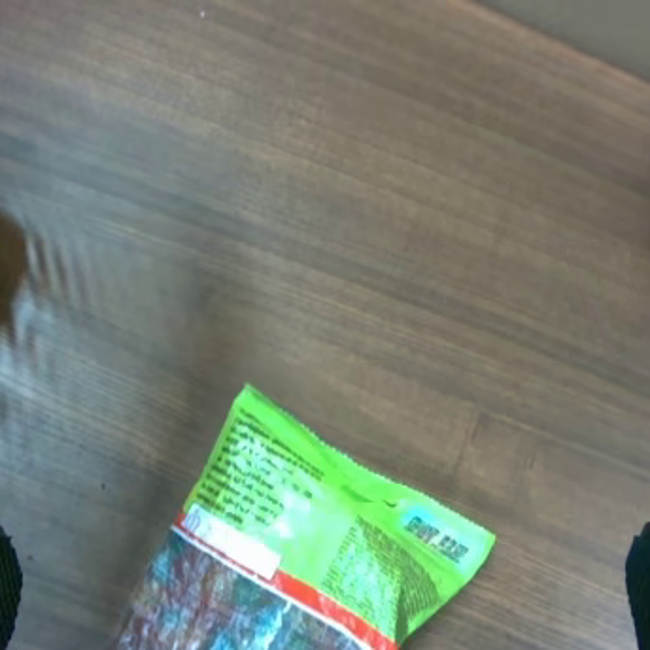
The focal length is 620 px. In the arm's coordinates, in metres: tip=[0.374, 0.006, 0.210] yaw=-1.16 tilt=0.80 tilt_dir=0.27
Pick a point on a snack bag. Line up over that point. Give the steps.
Snack bag: at (314, 558)
Going straight down, the gripper lands at: (260, 555)
Gap right in the image ≈ 0.024 m
Gap up in the image ≈ -0.002 m
Image right, in the arm's axes = (cos(yaw), sin(yaw)) = (cos(-1.16), sin(-1.16)) = (0.399, -0.917)
Image up, in the arm's axes = (-sin(yaw), cos(yaw)) = (0.917, 0.399)
Move = gap right · image right + gap up · image up = 0.024 · (0.399, -0.917) + (-0.002) · (0.917, 0.399) = (0.008, -0.023) m
Goal = tip + move = (0.374, 0.006) + (0.008, -0.023) = (0.382, -0.017) m
Length of the move = √(0.008² + (-0.023)²) = 0.024 m
Lined up already (within 0.02 m)? 0.024 ≥ 0.02, so no
